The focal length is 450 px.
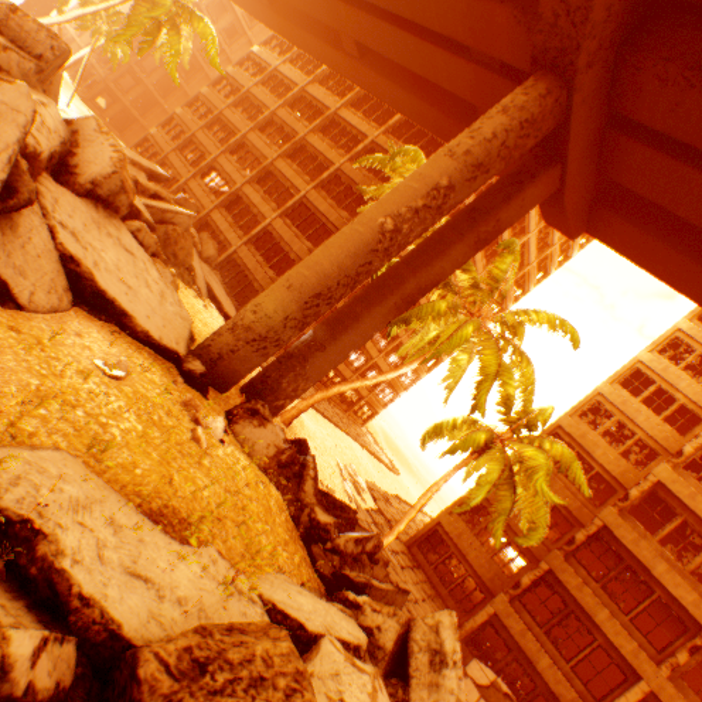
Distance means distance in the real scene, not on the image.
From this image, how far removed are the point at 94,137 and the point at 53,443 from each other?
8.91 m

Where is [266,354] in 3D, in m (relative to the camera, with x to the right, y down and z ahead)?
(-2.55, 0.10, 13.67)

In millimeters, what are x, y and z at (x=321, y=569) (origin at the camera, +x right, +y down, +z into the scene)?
(-591, 4423, 9213)

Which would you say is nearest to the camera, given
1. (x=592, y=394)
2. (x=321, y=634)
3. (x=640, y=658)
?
(x=321, y=634)

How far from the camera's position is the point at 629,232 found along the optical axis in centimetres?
1720

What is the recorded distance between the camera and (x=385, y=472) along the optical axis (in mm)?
44142

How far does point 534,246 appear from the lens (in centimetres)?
4311

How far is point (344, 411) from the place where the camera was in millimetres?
44964

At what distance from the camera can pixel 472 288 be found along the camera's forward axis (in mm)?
17758

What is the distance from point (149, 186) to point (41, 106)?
32.6ft

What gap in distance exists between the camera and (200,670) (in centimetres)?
350

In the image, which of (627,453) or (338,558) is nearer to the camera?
(338,558)

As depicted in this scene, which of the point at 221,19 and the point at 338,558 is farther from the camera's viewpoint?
the point at 221,19

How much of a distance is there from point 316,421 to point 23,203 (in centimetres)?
2240

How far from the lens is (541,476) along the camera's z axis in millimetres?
12570

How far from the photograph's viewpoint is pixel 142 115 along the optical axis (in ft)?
165

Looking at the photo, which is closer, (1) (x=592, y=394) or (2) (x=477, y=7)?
(2) (x=477, y=7)

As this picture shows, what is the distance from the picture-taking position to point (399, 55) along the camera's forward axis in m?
22.2

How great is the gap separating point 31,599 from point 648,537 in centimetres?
2208

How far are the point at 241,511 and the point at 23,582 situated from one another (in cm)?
455

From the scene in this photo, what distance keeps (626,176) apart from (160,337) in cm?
1572

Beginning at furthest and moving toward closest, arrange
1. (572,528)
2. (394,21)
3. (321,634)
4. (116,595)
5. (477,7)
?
(572,528) > (394,21) > (477,7) > (321,634) > (116,595)

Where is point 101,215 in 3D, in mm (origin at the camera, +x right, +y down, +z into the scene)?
(-6204, -3361, 11169)
